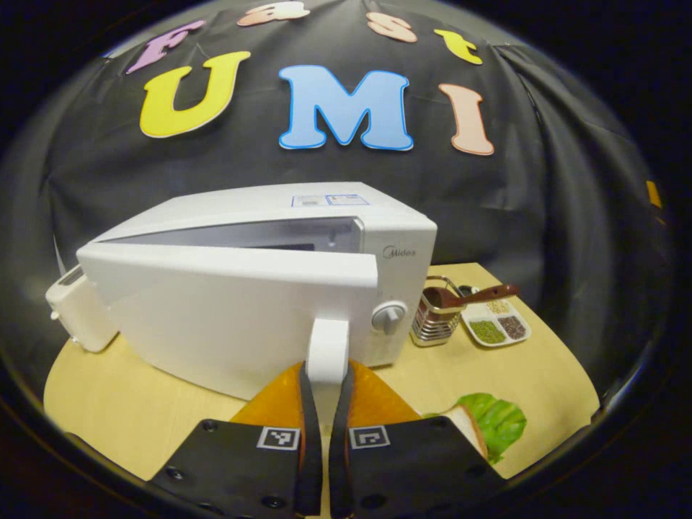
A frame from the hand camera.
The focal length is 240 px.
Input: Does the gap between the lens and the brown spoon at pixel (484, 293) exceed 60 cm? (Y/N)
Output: N
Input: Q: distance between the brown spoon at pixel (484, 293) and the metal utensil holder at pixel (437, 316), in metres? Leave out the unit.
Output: 0.098
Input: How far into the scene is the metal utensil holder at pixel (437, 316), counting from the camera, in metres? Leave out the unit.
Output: 0.353
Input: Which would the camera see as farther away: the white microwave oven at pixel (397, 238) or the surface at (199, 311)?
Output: white microwave oven at pixel (397, 238)
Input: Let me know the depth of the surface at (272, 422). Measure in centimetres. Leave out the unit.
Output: 7.1
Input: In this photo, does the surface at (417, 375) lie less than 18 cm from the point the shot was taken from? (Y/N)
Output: N
